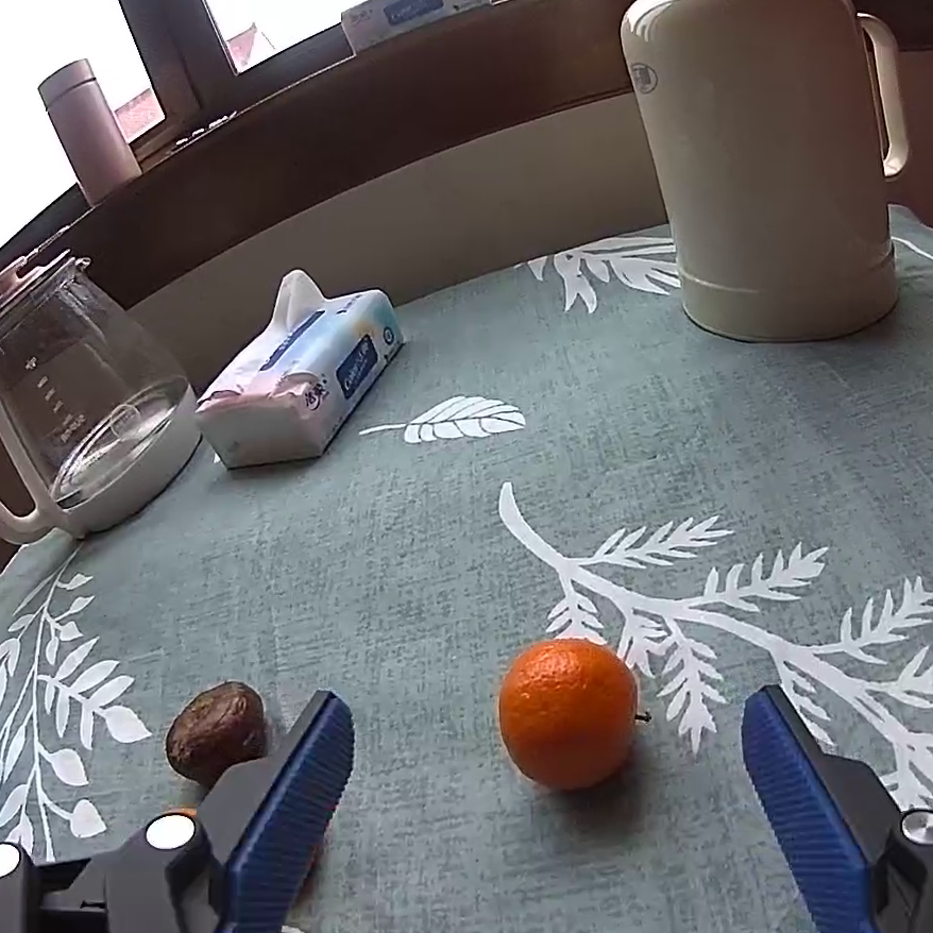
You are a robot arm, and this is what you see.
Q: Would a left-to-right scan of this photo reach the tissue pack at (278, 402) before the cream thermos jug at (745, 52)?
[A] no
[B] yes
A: B
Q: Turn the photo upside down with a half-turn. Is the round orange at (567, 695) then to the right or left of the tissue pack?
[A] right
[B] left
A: B
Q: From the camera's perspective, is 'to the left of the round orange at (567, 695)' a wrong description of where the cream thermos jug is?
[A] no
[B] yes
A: B
